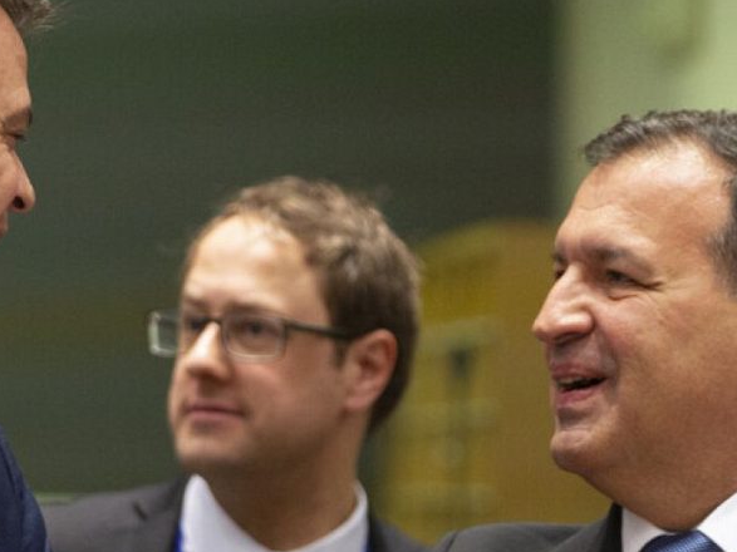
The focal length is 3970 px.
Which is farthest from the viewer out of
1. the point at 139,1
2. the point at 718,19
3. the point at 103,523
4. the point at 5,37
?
the point at 139,1

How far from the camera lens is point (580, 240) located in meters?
5.53

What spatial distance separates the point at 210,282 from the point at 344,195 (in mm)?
593

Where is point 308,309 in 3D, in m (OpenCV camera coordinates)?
(-0.11, 0.06, 7.40)

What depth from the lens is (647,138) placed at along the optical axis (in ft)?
18.6

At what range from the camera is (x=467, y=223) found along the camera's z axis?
17.8 metres

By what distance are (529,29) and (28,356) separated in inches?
104

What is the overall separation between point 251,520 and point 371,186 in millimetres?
10259

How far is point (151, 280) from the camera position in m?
17.3

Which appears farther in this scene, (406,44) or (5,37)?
(406,44)

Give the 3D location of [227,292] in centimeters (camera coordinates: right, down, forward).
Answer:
(-26, 3, 728)

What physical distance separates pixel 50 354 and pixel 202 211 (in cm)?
92

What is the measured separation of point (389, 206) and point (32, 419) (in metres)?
1.98

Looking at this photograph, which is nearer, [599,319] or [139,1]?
[599,319]

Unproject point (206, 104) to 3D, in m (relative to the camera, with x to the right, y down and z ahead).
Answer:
(-0.70, -0.74, 17.20)

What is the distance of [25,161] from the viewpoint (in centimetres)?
1633

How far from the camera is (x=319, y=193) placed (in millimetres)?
7796

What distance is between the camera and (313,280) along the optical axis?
7460 mm

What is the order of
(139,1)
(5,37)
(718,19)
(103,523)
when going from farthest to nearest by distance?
(139,1), (718,19), (103,523), (5,37)

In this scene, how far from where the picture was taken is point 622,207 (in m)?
5.52

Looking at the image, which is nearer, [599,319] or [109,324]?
[599,319]

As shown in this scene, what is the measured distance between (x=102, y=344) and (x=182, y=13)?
5.04 feet

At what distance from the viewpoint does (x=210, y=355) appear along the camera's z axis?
7.16m
